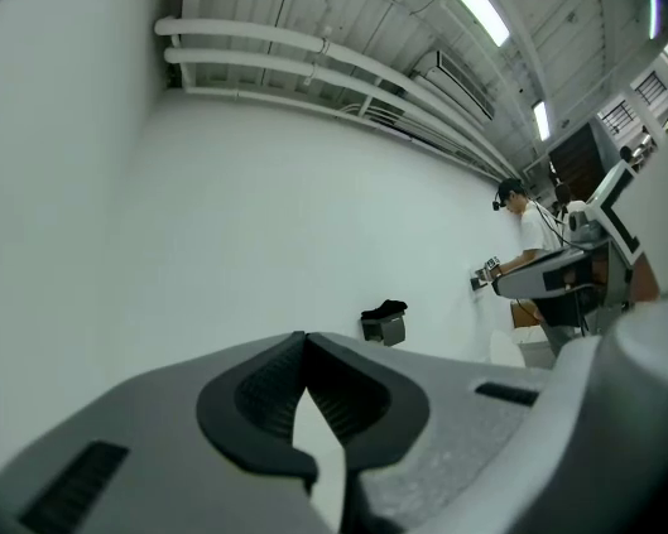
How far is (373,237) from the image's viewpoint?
107.3 cm

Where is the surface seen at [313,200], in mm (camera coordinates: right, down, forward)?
(-103, -355, 963)

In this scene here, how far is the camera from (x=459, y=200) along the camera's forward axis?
6.234ft

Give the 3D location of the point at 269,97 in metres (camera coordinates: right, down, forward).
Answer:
(-0.414, -1.166, 0.958)

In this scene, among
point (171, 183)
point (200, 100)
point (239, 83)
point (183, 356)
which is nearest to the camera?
point (183, 356)

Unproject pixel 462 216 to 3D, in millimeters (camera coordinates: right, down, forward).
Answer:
(1358, -485, 1797)

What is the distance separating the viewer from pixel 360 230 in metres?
1.04

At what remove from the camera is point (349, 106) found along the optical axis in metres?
1.30

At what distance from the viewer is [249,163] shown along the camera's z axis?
33.35 inches

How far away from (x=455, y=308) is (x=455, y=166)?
224.4 centimetres

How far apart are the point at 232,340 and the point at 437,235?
1.50m

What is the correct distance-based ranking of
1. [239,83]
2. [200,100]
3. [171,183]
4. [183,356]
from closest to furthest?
[183,356]
[171,183]
[200,100]
[239,83]

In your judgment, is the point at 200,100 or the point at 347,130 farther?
the point at 347,130

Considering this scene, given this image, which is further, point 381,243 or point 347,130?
point 347,130

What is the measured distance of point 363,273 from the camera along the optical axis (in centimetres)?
96.5

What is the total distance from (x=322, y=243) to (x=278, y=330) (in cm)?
44.3

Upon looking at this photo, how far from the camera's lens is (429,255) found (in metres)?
1.28

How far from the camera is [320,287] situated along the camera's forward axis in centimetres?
83.6

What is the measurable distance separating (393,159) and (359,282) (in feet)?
4.03

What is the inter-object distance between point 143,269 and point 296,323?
63.6 centimetres

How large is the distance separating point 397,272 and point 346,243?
0.35m

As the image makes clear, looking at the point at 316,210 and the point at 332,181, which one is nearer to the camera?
the point at 316,210

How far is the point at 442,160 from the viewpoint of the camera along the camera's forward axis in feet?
7.06
